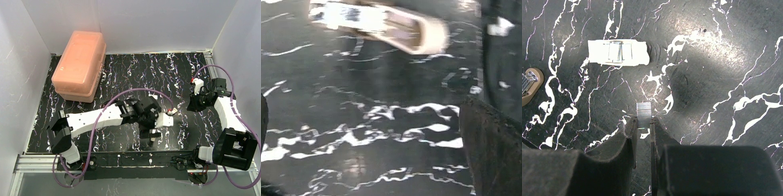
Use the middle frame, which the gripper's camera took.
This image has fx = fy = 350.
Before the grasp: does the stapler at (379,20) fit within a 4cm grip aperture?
yes
